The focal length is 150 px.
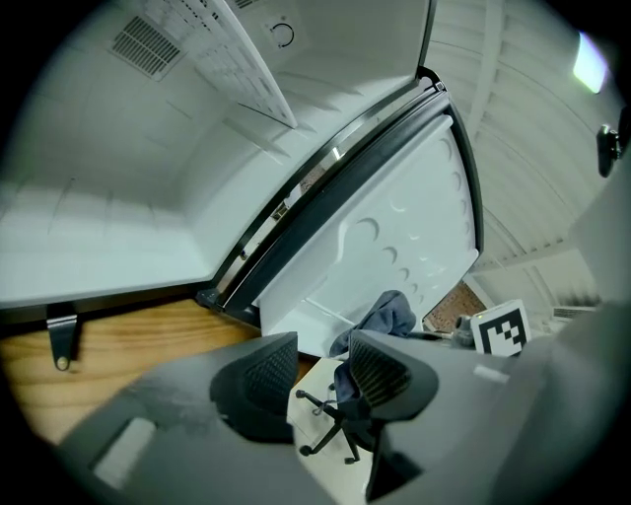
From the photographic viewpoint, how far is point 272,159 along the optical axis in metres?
0.14

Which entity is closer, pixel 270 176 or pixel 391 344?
pixel 391 344

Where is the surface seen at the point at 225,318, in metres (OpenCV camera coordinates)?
(-0.146, 0.094, 0.191)

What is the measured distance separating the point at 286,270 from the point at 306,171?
117 millimetres

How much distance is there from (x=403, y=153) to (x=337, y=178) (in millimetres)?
85

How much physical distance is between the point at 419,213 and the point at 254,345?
0.814ft

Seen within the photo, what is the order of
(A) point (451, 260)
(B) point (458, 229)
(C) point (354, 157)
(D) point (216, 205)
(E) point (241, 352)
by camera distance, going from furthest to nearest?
(A) point (451, 260)
(B) point (458, 229)
(D) point (216, 205)
(C) point (354, 157)
(E) point (241, 352)

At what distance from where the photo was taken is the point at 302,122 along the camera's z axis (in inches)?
5.37

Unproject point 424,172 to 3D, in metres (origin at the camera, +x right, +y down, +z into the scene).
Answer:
(0.141, -0.117, 0.166)

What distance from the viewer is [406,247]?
0.704 ft

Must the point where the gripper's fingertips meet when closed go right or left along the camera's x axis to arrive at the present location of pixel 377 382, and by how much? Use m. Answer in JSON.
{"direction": "right", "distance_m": 0.026}

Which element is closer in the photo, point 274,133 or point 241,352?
point 241,352

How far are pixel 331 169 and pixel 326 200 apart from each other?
0.111ft

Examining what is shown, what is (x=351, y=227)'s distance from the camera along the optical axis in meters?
0.18

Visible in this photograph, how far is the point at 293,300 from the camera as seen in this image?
13.0 cm

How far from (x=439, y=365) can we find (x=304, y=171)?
195 mm

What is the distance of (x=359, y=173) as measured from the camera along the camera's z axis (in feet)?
0.45

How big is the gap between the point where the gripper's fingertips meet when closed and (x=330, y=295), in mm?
108

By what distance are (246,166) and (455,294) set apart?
13.882ft

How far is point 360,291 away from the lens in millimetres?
231

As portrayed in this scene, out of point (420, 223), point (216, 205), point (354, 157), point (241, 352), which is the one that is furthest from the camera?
point (420, 223)

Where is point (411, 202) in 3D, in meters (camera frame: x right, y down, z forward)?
(0.124, -0.074, 0.182)

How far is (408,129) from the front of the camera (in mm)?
124

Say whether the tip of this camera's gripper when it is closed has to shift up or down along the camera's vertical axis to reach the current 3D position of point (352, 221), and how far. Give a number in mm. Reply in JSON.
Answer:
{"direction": "up", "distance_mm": 89}

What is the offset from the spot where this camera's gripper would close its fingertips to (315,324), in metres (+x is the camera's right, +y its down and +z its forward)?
(-0.018, 0.058, 0.117)

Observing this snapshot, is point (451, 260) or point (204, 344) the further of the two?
point (451, 260)

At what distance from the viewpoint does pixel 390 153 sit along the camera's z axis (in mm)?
134
